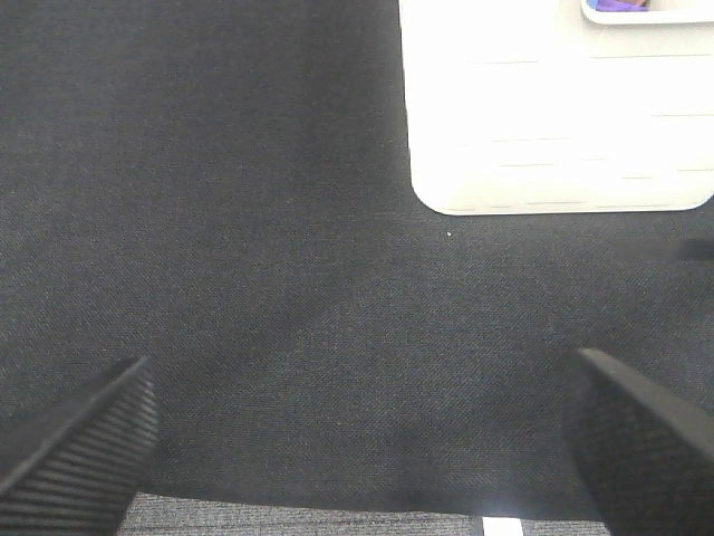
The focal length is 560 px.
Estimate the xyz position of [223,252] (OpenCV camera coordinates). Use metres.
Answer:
(-0.094, 0.003, 0.392)

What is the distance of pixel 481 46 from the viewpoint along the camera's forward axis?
0.262m

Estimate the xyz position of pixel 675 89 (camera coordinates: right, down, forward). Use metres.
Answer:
(0.162, -0.081, 0.286)

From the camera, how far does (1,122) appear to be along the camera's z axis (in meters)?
0.470

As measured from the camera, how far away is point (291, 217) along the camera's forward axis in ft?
1.342

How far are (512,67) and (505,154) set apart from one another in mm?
73

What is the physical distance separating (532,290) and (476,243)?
5.0 cm

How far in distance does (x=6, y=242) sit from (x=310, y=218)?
0.215 meters

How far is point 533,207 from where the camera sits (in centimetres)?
39.3

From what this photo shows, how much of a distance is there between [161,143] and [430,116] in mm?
240

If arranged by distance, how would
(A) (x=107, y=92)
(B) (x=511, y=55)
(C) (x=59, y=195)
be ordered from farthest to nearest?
(A) (x=107, y=92) → (C) (x=59, y=195) → (B) (x=511, y=55)

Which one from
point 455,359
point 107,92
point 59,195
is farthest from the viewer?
point 107,92

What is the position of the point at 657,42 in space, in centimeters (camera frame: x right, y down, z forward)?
(13.8, -9.4, 25.8)

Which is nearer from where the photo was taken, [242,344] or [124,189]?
[242,344]

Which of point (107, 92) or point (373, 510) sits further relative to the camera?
point (107, 92)

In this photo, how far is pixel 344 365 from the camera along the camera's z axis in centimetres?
34.5

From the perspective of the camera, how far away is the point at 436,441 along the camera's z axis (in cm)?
31.9

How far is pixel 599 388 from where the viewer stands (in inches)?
3.96

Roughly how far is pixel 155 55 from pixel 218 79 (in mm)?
71

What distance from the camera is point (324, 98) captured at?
0.479 m

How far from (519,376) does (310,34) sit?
368mm

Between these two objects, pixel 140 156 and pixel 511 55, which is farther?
pixel 140 156

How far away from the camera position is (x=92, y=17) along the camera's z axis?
54.7cm
